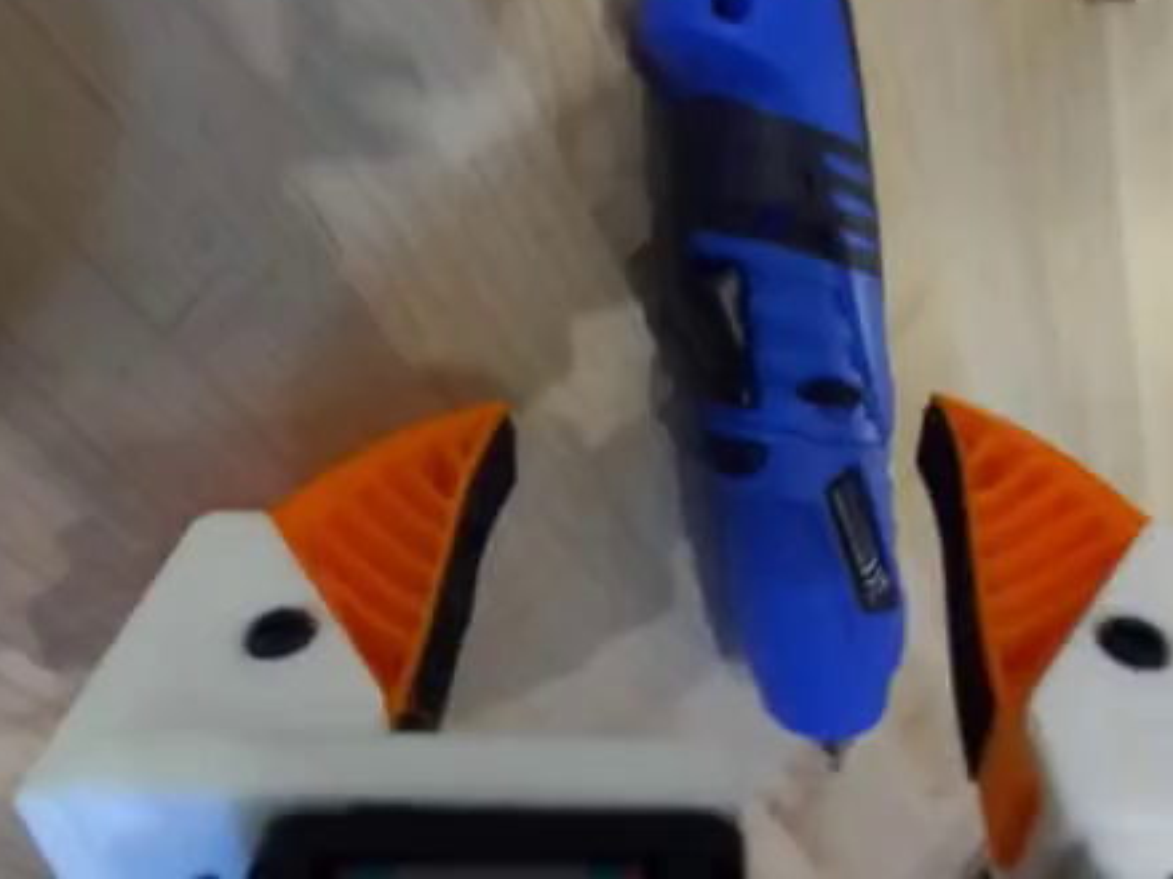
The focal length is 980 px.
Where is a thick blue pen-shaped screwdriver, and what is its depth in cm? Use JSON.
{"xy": [741, 25], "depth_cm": 16.9}
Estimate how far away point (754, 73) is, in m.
0.175
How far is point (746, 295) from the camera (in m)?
0.195
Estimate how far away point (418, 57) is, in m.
0.167
